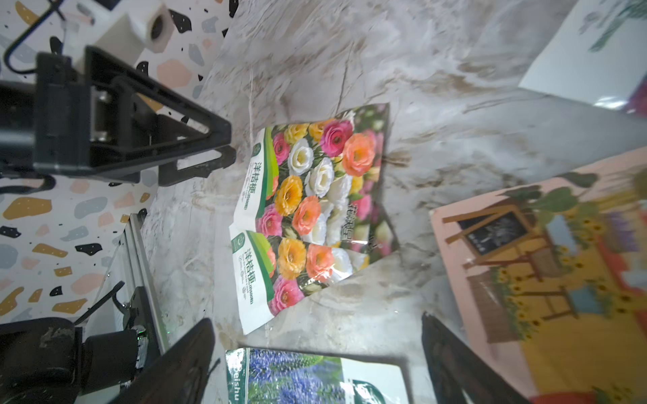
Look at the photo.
In this photo, of pixel column 501, row 279 and pixel column 313, row 327, the one closer to the camera is pixel column 501, row 279.
Comparing pixel column 144, row 341 and pixel column 64, row 108, the smaller distance from the camera belongs to pixel column 64, row 108.
The photo places pixel column 367, row 125 at a depth of 19.0 cm.
The 3D distance between pixel column 313, row 327 and pixel column 64, row 108 comes to 19.6 cm.
The camera sees pixel column 498, row 216 at a depth of 12.4 cm.
The actual distance between pixel column 367, row 125 and pixel column 501, row 279 is close to 13.3 cm.
In this image, the depth of pixel column 473, row 273 is roughly 12.6 cm.
